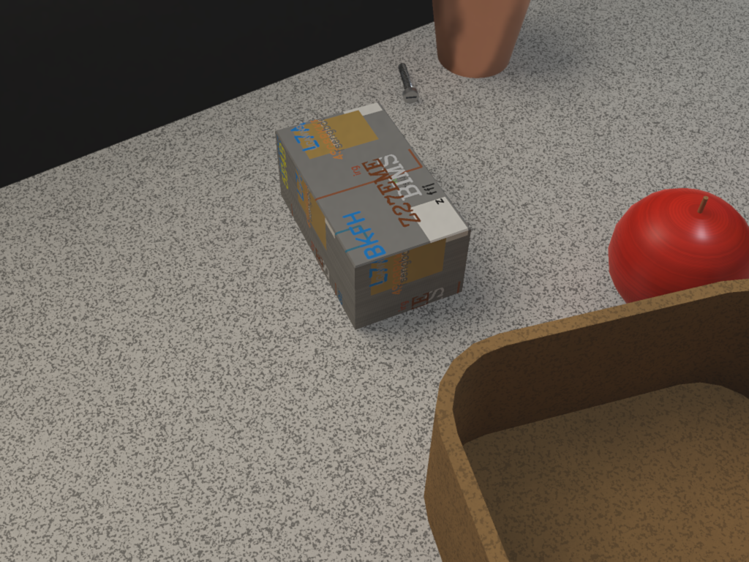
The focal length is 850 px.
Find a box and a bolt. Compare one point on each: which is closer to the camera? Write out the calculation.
Box: at (371, 214), depth ≈ 45.7 cm
Bolt: at (409, 90), depth ≈ 59.5 cm
Compare the depths: 45.7 < 59.5
Answer: box
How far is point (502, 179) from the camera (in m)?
0.555
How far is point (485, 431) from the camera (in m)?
0.427
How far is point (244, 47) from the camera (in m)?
0.744
